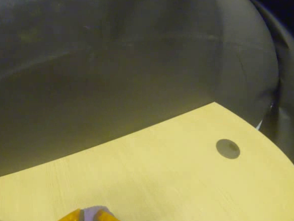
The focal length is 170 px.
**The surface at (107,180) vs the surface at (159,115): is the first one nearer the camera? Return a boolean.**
true

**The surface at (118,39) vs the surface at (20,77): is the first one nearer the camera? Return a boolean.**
false

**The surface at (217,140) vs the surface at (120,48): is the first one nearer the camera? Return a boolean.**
false

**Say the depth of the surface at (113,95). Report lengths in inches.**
The depth is 9.4 inches.

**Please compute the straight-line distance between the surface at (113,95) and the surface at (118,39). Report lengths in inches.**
About 3.7 inches, straight-line.

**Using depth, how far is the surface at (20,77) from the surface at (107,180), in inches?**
I'd say 7.8 inches.

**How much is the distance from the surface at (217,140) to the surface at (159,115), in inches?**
Estimated: 5.2 inches.

